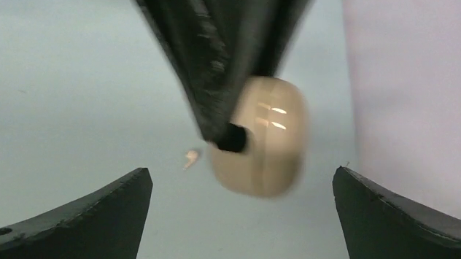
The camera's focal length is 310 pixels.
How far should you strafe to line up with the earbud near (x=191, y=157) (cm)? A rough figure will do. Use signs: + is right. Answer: -8
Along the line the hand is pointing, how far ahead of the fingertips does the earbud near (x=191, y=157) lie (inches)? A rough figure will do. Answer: 8
